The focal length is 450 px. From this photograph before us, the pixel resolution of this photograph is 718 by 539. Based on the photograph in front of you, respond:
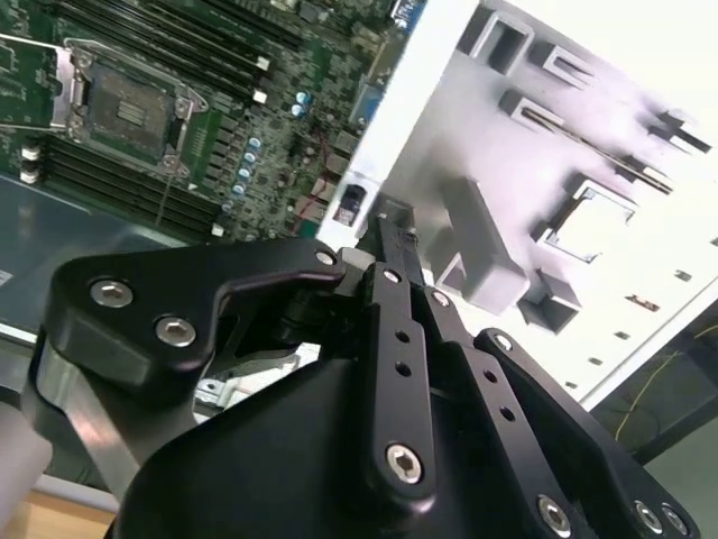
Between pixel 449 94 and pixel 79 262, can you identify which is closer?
pixel 79 262

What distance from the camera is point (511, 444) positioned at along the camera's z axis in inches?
2.92

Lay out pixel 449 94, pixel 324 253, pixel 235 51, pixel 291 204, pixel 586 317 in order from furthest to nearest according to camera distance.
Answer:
1. pixel 586 317
2. pixel 291 204
3. pixel 449 94
4. pixel 235 51
5. pixel 324 253

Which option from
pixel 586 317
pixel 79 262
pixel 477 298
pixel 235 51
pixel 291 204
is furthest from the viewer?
pixel 586 317

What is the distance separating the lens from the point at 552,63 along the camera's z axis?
0.955 feet

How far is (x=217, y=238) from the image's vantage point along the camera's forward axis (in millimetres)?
371

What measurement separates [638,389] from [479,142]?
164.0cm

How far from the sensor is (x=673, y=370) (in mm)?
1533

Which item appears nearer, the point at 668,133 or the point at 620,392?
the point at 668,133

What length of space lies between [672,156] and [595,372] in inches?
9.37

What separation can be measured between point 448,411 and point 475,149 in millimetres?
294

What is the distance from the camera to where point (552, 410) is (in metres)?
0.098

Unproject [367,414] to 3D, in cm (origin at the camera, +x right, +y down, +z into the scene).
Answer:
(0.2, 2.3, 6.8)

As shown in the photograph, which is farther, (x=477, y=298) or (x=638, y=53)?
(x=638, y=53)

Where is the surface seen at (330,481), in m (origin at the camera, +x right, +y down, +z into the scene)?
(-0.004, 0.031, 0.063)

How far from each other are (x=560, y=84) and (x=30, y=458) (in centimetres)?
53.5

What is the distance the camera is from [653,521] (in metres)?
0.076

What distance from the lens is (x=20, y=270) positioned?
0.291 metres

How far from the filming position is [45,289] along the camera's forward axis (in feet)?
0.937

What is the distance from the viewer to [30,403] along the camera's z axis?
0.078 meters

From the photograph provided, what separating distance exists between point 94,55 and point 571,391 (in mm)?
539

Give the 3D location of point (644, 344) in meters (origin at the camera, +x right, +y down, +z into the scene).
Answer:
(0.294, 0.079, 0.450)

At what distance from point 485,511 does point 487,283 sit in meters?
0.186
